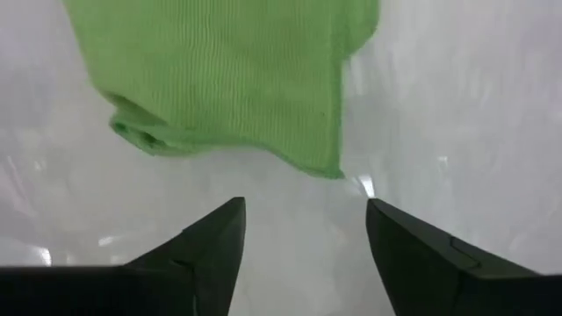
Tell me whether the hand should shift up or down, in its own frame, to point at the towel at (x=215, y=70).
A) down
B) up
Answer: B)
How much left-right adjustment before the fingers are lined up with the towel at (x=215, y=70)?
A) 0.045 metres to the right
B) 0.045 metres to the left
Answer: B)
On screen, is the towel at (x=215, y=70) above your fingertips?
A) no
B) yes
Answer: B)
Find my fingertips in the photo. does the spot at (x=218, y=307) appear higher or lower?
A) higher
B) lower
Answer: B)
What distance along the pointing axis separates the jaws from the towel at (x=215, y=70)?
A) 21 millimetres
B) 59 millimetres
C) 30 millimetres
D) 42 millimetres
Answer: B)
